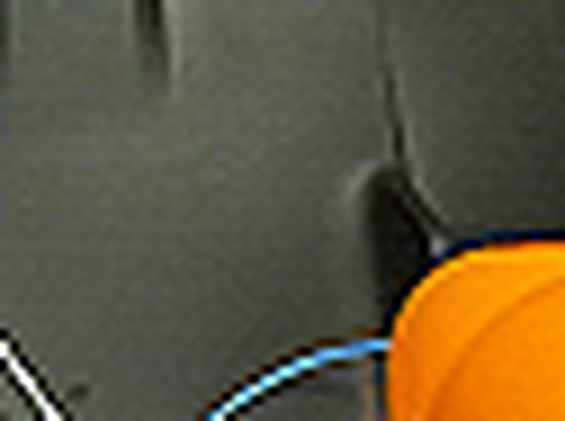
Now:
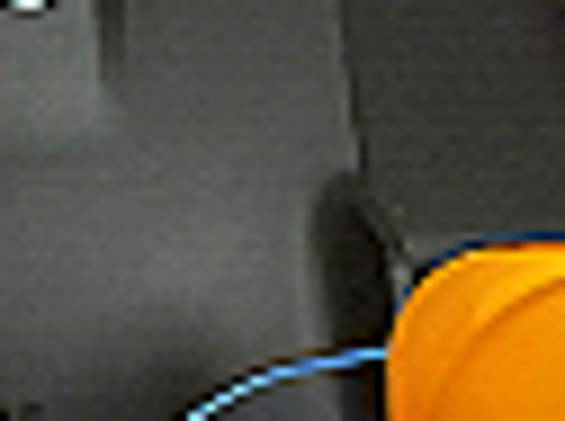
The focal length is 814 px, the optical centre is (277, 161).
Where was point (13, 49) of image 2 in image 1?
[56, 37]
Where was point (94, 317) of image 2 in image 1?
[138, 301]
